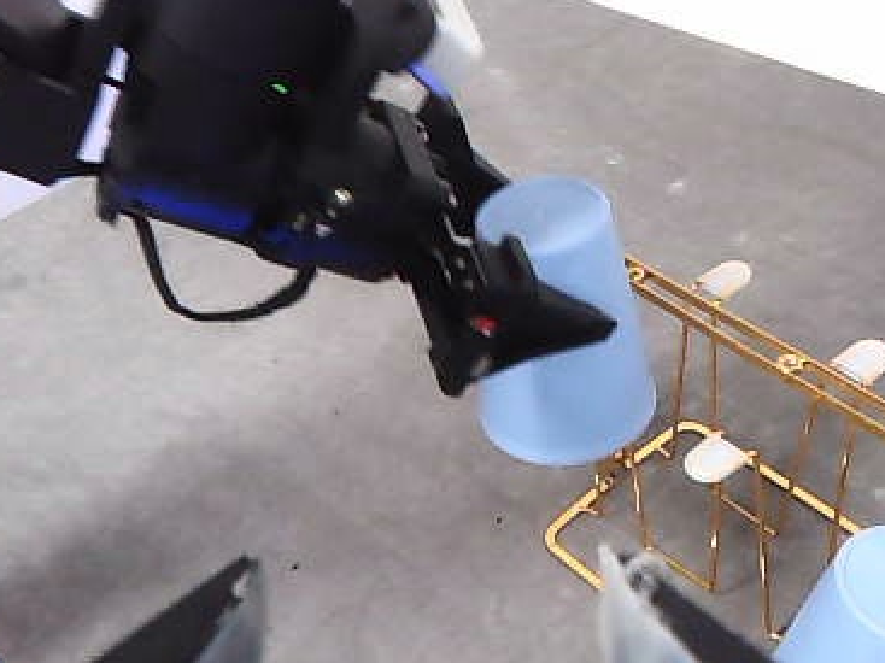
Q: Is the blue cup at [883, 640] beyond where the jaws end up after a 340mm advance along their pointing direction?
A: No
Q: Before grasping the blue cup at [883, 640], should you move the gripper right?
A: Yes
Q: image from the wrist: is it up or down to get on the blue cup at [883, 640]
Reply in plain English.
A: To point straight at the blue cup at [883, 640], the robot's hand shifts in its camera picture down.
